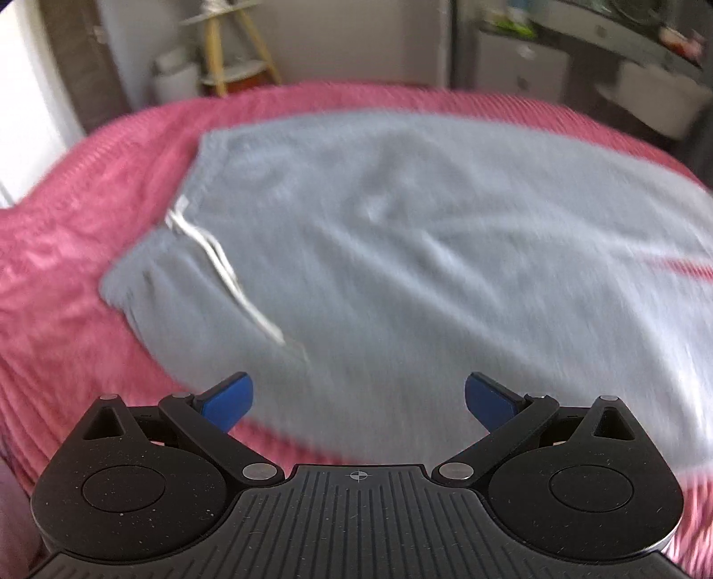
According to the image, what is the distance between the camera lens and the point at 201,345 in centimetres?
25.6

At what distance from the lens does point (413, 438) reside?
8.38 inches

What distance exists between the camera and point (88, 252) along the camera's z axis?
1.265 ft

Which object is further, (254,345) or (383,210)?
(383,210)

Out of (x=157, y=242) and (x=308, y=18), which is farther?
(x=308, y=18)

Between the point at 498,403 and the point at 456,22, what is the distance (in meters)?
1.731

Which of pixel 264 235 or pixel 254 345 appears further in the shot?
pixel 264 235

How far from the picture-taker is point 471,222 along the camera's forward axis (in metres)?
0.313

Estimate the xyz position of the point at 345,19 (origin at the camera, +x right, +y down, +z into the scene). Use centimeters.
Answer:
(-7.1, -161.2, 145.6)

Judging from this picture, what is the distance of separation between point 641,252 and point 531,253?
16.7 cm

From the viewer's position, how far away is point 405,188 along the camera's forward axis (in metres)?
0.346

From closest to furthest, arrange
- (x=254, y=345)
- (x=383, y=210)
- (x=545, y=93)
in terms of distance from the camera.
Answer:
1. (x=254, y=345)
2. (x=383, y=210)
3. (x=545, y=93)

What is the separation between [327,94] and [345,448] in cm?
61.7

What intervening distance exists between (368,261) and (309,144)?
0.210 meters

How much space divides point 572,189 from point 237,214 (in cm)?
40.5

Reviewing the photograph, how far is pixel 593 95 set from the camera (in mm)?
1033

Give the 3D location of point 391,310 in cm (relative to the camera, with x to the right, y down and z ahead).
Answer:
(2.7, 0.8, 27.9)

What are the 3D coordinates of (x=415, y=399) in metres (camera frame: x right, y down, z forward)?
(0.040, 0.070, 0.230)

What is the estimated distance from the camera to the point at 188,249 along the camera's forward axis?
306mm

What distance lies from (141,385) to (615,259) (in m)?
0.490

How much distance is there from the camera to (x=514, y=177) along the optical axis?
35.5 centimetres

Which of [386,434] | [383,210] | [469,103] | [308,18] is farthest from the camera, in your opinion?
[308,18]

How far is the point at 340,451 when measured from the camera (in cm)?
21.8
